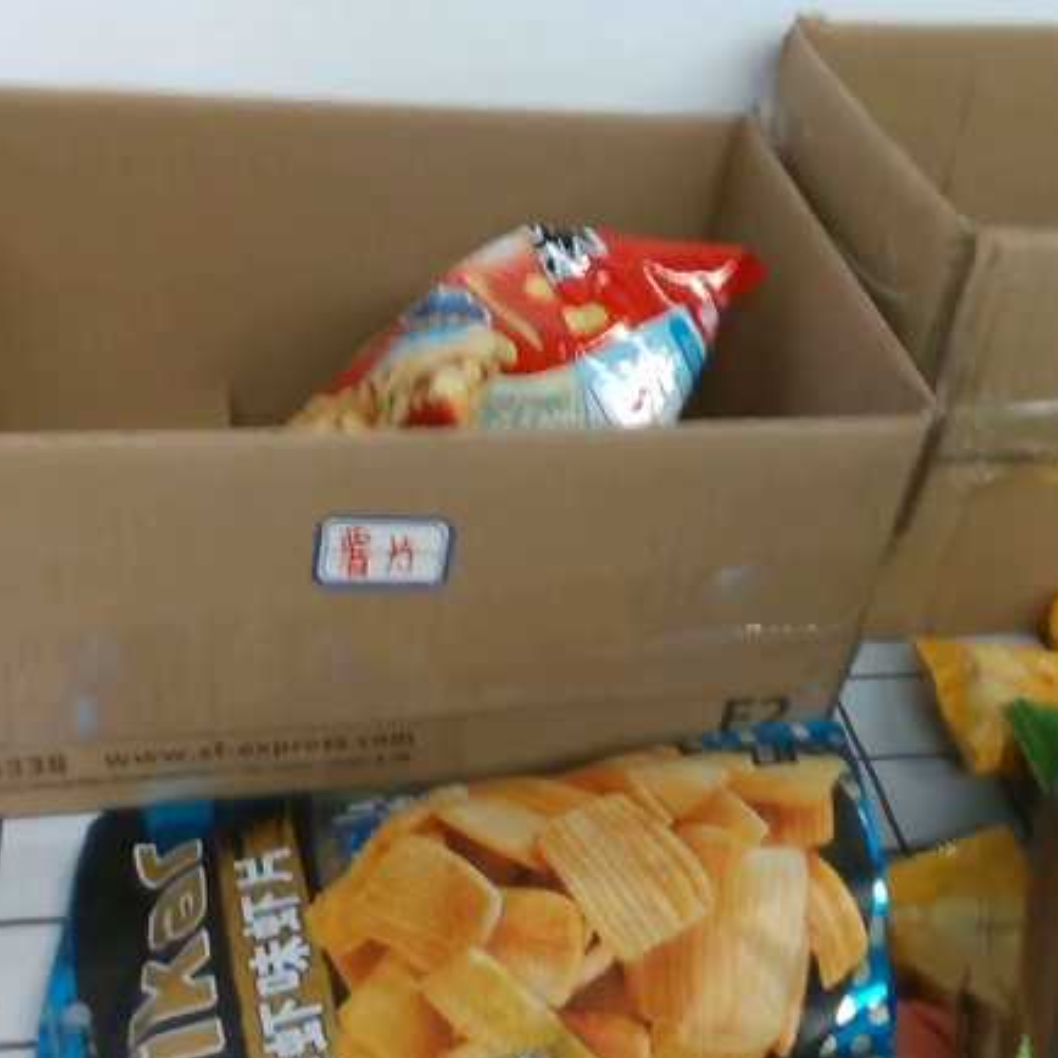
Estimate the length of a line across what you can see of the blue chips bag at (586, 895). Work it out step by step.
Actual span: about 23.9 cm
Edges: (74, 895), (886, 895)
Span in the image = 886 - 74 = 812 px
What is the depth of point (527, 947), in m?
0.378
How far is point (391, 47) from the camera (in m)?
0.582
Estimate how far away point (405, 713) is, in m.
0.467
